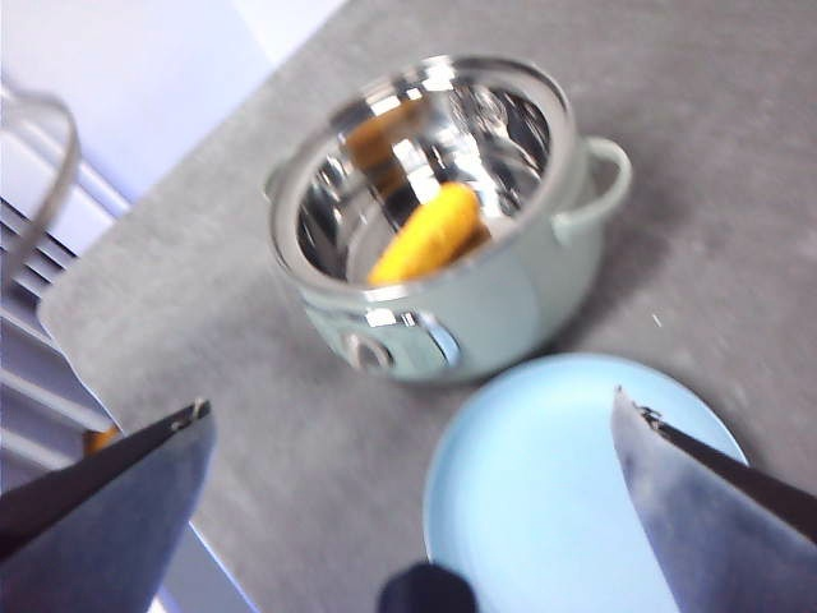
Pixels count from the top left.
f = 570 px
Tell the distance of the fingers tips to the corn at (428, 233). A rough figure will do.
Approx. 0.32 m

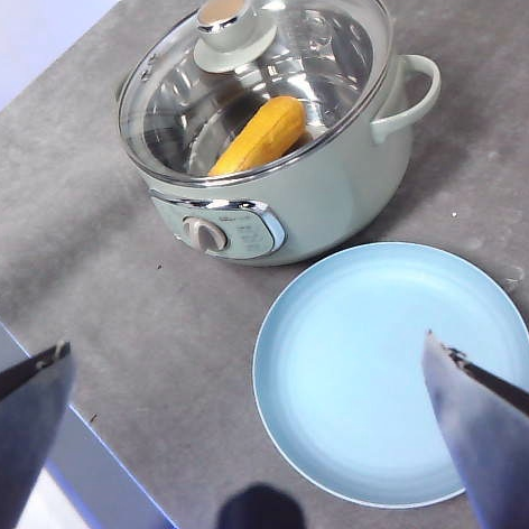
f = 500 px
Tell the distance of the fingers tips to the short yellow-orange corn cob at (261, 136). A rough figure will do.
Approx. 0.35 m

